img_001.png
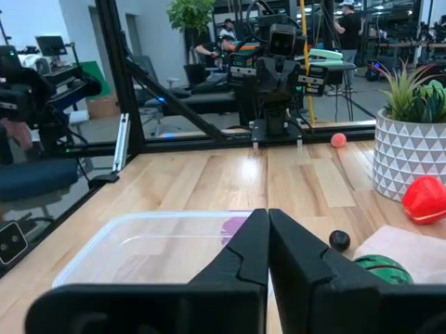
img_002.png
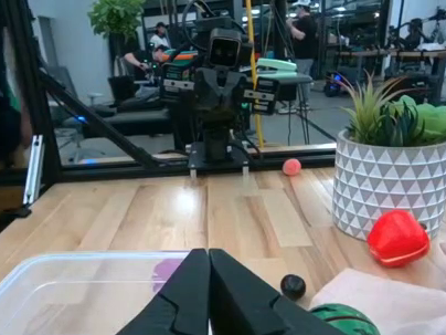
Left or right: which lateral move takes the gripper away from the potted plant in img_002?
left

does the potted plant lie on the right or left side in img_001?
right

